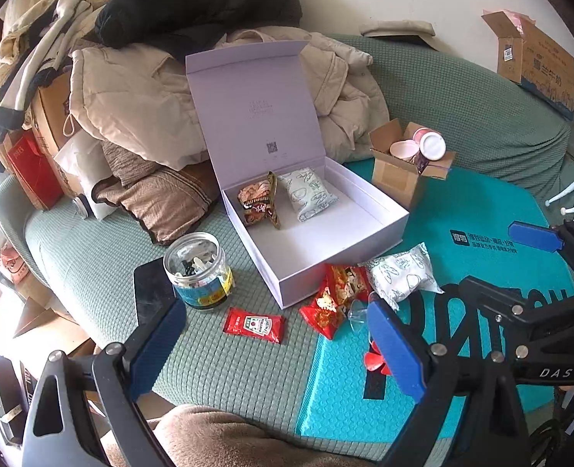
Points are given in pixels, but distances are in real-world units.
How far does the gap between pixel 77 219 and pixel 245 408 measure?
2.090 feet

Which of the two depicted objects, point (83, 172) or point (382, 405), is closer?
point (382, 405)

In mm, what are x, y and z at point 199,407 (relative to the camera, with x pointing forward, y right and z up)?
(200, -96, -196)

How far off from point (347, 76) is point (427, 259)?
49.2cm

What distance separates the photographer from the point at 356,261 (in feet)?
1.022

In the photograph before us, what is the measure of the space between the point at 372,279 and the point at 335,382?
0.473 feet

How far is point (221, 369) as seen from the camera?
0.782 ft

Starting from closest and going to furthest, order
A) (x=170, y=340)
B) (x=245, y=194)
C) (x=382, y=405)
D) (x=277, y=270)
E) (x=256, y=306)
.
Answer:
(x=170, y=340) → (x=382, y=405) → (x=256, y=306) → (x=277, y=270) → (x=245, y=194)

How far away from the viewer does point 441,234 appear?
368 millimetres

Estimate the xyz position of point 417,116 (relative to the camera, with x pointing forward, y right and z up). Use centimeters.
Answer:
(52.5, 36.4, 32.0)

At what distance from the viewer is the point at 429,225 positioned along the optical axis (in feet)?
1.267

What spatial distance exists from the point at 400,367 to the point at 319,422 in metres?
0.188

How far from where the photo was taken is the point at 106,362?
2.13 inches

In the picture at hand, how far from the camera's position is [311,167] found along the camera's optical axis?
45.9 cm

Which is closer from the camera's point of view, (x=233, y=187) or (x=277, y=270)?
(x=277, y=270)

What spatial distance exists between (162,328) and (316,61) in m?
0.597

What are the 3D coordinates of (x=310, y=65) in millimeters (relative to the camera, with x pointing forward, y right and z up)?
(461, 61, 402)

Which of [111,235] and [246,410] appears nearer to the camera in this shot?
[246,410]

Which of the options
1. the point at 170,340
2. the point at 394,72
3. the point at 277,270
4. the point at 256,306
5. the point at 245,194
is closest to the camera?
the point at 170,340

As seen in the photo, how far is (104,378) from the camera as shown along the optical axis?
0.047 m

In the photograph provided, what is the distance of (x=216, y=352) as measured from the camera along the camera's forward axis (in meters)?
0.254

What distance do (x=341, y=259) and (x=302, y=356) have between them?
12.8cm

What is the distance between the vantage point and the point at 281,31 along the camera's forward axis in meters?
0.462
